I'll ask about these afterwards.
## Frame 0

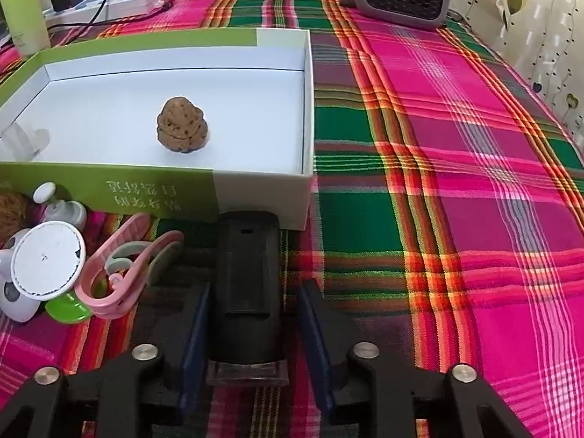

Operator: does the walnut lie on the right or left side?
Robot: left
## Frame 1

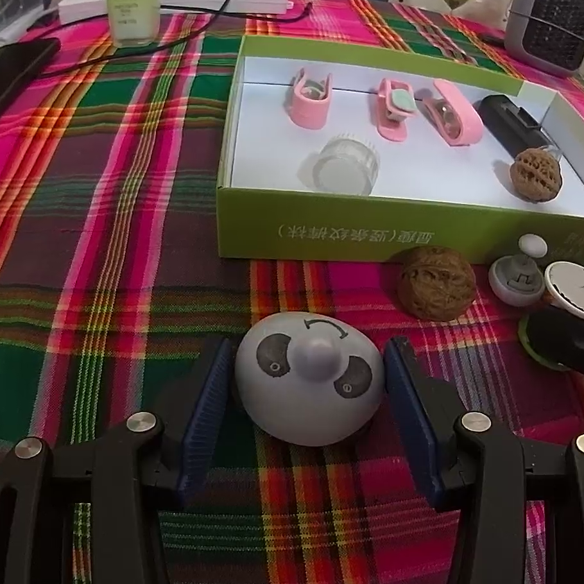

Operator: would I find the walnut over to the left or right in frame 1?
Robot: right
